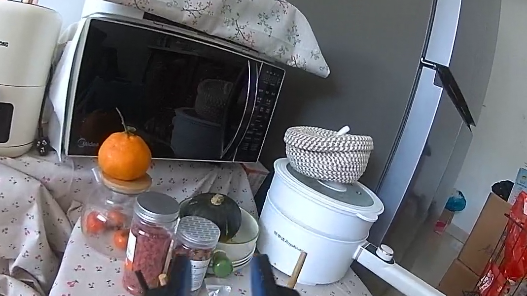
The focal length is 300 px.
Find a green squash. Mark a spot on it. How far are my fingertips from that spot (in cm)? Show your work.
Where the fingertips would meet: at (219, 267), depth: about 13.1 cm
Green squash: at (218, 208), depth: about 50.7 cm
Forward = object depth - fingertip depth = 50.7 - 13.1 = 37.6 cm
Right of the fingertips: about -0.3 cm
Down from the fingertips: about -0.1 cm
Straight-line distance = sqrt(forward^2 + right^2 + down^2) = sqrt(37.6^2 + (-0.3)^2 + (-0.1)^2) = 37.6 cm
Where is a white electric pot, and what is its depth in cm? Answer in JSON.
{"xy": [320, 219], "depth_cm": 48.3}
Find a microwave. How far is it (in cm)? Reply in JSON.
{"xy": [196, 95], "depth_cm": 56.8}
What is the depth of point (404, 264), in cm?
103.2
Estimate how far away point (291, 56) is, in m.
0.610
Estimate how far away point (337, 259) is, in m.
0.514
